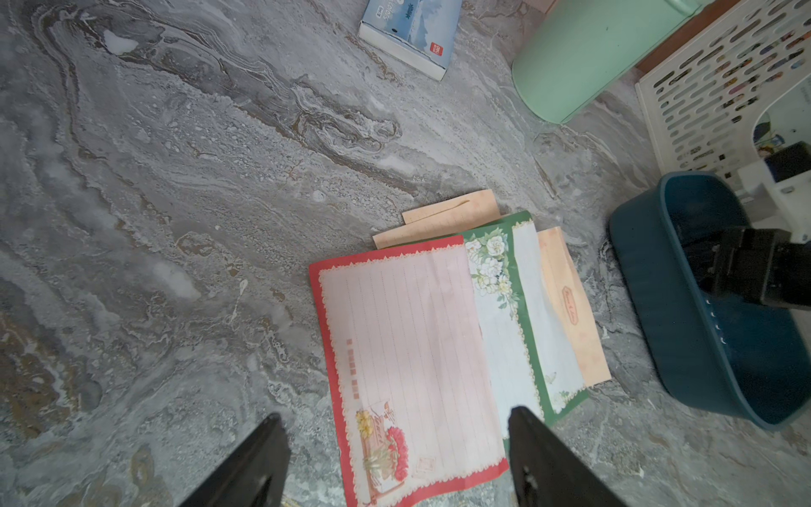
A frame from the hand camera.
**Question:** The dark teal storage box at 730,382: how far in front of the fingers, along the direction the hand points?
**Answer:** 0.112 meters.

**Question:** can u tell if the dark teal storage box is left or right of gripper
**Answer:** Right.

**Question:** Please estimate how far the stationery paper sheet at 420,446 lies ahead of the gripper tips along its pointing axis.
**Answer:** 0.067 meters.

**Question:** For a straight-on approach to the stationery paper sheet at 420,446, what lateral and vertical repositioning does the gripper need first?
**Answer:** Right 0.017 meters, down 0.123 meters.

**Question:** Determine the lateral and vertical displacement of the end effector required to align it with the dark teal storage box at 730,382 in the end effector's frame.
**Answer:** Right 0.291 meters, down 0.113 meters.

